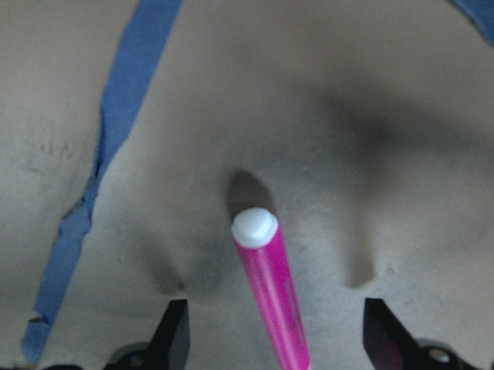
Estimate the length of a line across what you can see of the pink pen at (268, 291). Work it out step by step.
True span ~ 1.5 cm
Endpoints: (253, 295), (293, 285)
Span in pixels = sqrt((293 - 253)**2 + (295 - 285)**2) = 41 px
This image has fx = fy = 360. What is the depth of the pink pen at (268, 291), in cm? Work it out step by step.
Depth = focal length * true span / span in pixels = 360 * 1.5 / 41 = 13.2 cm
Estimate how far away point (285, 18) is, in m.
0.08
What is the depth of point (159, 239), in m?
0.13
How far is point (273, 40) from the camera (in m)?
0.09
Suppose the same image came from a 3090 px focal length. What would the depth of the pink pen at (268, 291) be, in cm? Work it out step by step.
Depth = focal length * true span / span in pixels = 3090 * 1.5 / 41 = 113.0 cm
